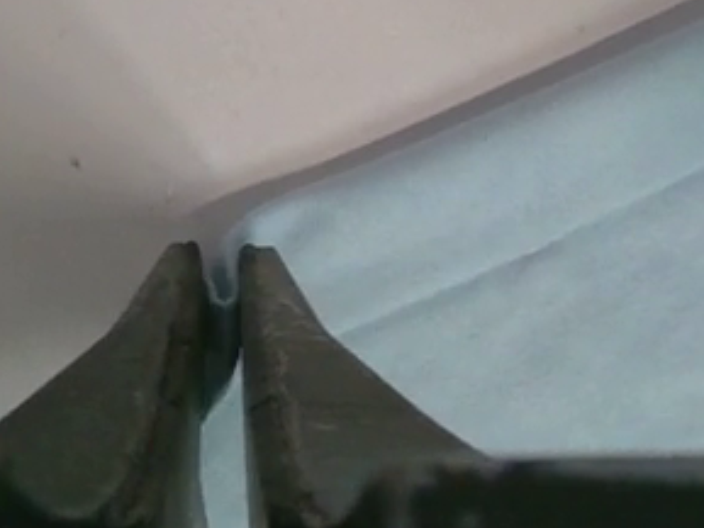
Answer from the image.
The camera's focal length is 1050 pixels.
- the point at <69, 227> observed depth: 14.4 centimetres.
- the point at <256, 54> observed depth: 15.3 centimetres.
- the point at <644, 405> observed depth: 19.4 centimetres.
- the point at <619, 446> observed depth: 19.3 centimetres.
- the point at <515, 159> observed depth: 17.2 centimetres.
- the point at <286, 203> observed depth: 15.7 centimetres.
